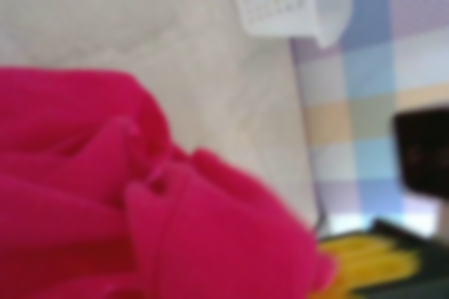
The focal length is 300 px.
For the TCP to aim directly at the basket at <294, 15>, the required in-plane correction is 6.4 centimeters right and 9.5 centimeters up.
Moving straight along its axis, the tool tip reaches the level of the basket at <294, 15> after 30.4 centimeters.
